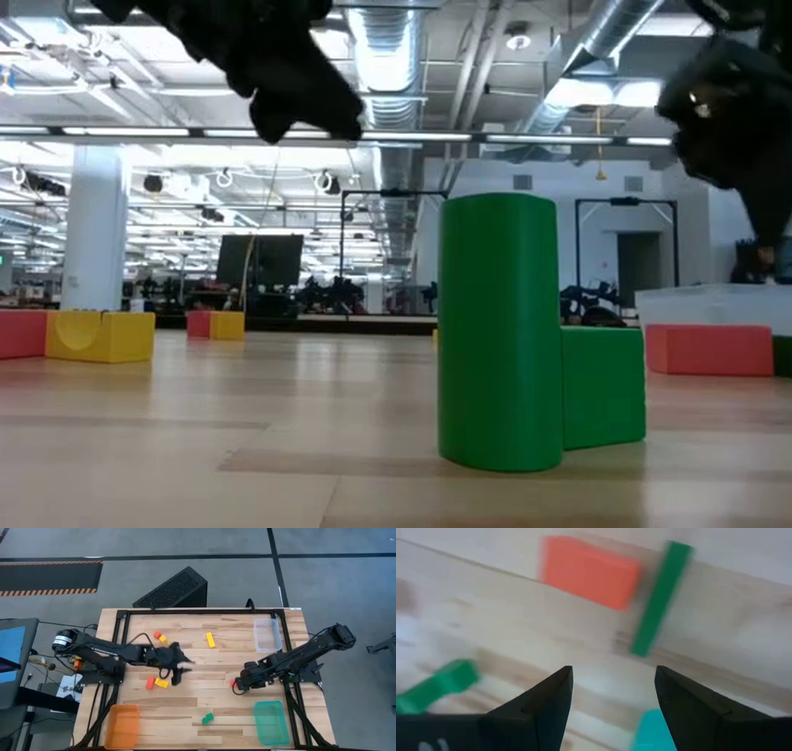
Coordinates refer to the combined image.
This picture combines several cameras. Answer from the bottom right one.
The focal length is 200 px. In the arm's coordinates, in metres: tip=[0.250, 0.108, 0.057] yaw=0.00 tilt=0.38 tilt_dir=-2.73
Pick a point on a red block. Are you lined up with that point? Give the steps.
Red block: at (589, 571)
Spot straight below the gripper: (631, 643)
Gap right in the image ≈ -0.028 m
Gap up in the image ≈ 0.048 m
Image right, in the arm's axes = (cos(yaw), sin(yaw)) = (cos(0.00), sin(0.00)) = (1.000, 0.000)
Image up, in the arm's axes = (-sin(yaw), cos(yaw)) = (0.000, 1.000)
Move = gap right × image right + gap up × image up = -0.028 × (1.000, 0.000) + 0.048 × (0.000, 1.000) = (-0.028, 0.048) m
Goal = tip + move = (0.250, 0.108) + (-0.028, 0.048) = (0.222, 0.156) m
Length of the move = √((-0.028)² + 0.048²) = 0.056 m
Lined up (within 0.02 m)? 0.056 ≥ 0.02, so no
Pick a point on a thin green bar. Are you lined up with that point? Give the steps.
Thin green bar: at (661, 598)
Spot straight below the gripper: (631, 643)
Gap right in the image ≈ 0.015 m
Gap up in the image ≈ 0.034 m
Image right, in the arm's axes = (cos(yaw), sin(yaw)) = (cos(0.00), sin(0.00)) = (1.000, 0.000)
Image up, in the arm's axes = (-sin(yaw), cos(yaw)) = (0.000, 1.000)
Move = gap right × image right + gap up × image up = 0.015 × (1.000, 0.000) + 0.034 × (0.000, 1.000) = (0.015, 0.034) m
Goal = tip + move = (0.250, 0.108) + (0.015, 0.034) = (0.265, 0.142) m
Length of the move = √(0.015² + 0.034²) = 0.037 m
Lined up (within 0.02 m)? 0.037 ≥ 0.02, so no
